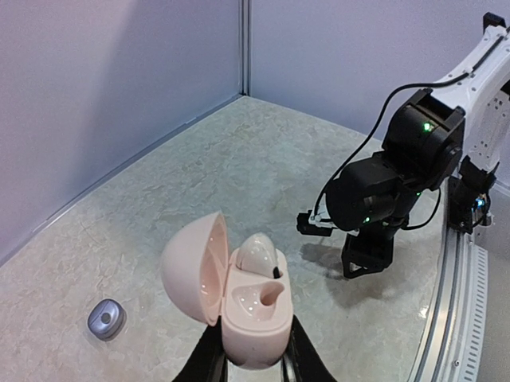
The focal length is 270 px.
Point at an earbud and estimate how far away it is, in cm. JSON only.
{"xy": [257, 258], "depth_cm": 8.6}
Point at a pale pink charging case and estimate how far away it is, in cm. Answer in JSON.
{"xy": [204, 282], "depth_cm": 6.8}
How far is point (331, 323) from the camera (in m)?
0.355
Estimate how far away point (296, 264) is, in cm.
43.2
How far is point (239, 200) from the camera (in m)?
0.540
